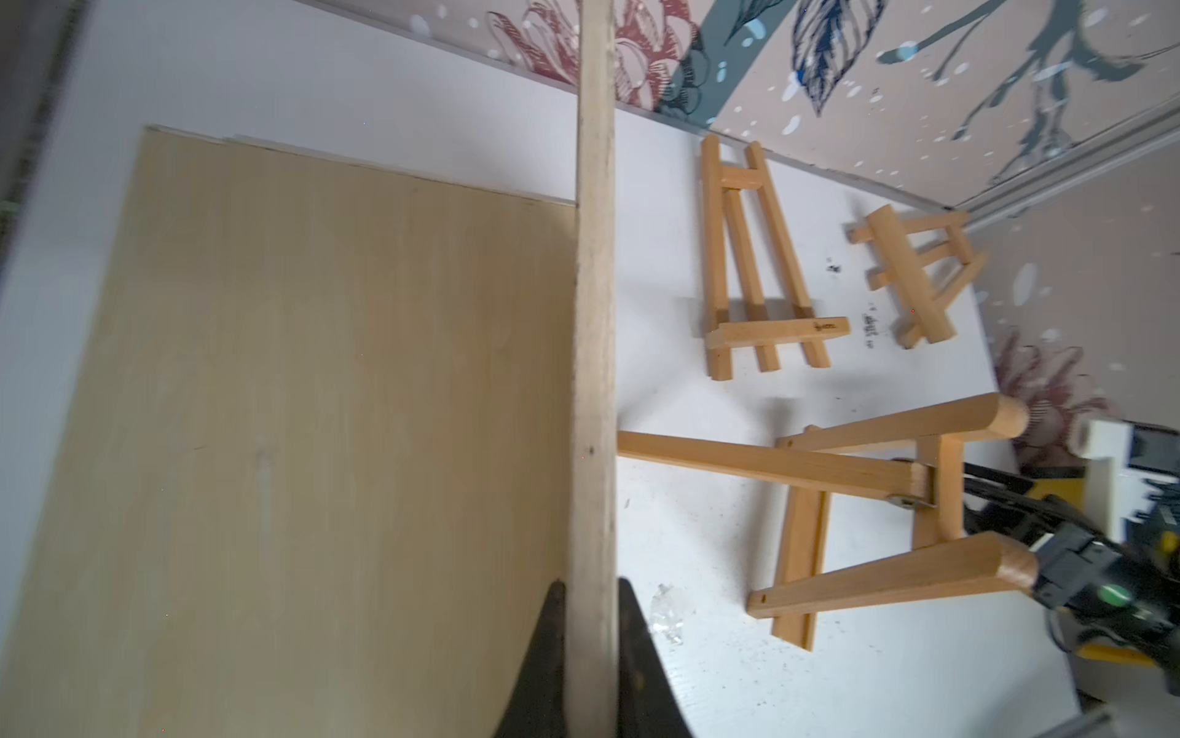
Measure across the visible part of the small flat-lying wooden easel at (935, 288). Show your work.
Physical span ≈ 18.7 cm
Opposite edges: (906, 220), (955, 335)
Apparent span = √((955 - 906)² + (335 - 220)²) = 125 px
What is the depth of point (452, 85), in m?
0.41
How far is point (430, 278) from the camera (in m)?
0.34
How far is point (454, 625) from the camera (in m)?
0.30
